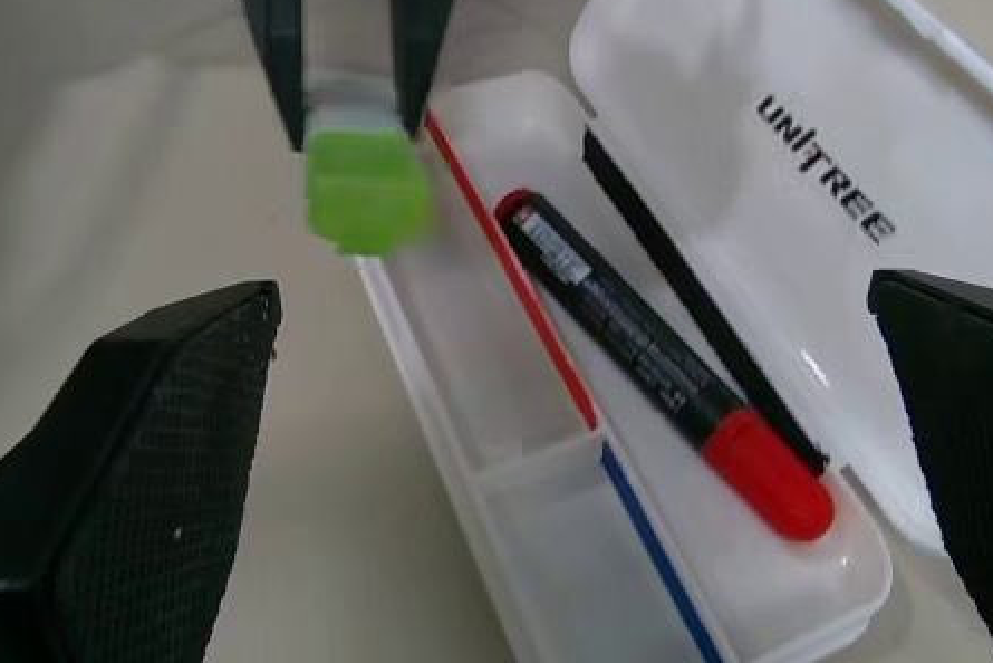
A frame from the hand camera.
(1) I'd like to know the width of the red marker seen at (733, 436). (in inches)
Solution: 0.6 inches
(2) Please tell me how long the red marker seen at (733, 436) is. (in inches)
Solution: 4.8 inches
(3) Where along the depth axis is the red marker seen at (733, 436), counting from the camera, in inches?
Solution: 8.4 inches
